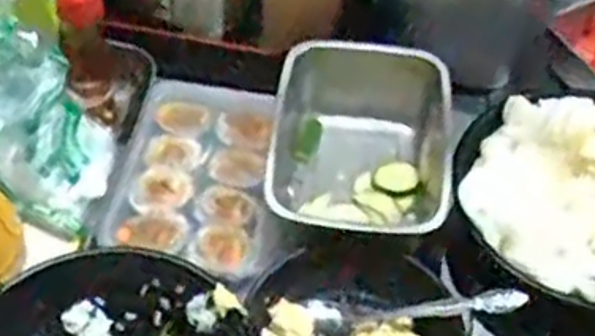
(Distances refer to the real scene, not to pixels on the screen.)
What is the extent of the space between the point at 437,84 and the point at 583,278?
0.674 ft

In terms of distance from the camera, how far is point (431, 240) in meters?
0.637

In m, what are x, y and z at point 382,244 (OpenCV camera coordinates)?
(0.060, 0.054, 0.646)

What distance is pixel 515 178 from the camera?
0.648 metres

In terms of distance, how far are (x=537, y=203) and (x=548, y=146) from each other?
46 millimetres

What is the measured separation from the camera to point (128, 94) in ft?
2.556

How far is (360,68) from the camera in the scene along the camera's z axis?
0.751m

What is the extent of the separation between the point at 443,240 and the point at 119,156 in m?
0.276

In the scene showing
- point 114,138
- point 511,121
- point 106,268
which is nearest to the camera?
point 106,268

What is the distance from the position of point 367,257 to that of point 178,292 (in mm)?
136

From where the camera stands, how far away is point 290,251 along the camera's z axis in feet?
2.218

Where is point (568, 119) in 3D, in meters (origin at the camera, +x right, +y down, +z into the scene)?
(0.197, -0.035, 0.665)

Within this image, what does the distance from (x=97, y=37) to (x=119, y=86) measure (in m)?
0.046

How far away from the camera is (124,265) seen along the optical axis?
0.617 meters

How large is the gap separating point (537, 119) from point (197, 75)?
28.5 centimetres

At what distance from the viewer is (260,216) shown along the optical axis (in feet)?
2.273

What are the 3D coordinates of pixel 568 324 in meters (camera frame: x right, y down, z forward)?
(0.183, 0.105, 0.621)

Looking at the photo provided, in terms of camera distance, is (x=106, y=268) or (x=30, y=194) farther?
(x=30, y=194)

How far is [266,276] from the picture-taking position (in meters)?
0.658

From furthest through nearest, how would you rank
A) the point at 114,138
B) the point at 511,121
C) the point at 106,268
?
the point at 114,138
the point at 511,121
the point at 106,268

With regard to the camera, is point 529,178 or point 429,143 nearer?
point 529,178

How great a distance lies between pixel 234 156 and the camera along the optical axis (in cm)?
74.0

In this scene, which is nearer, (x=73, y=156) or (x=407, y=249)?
(x=407, y=249)
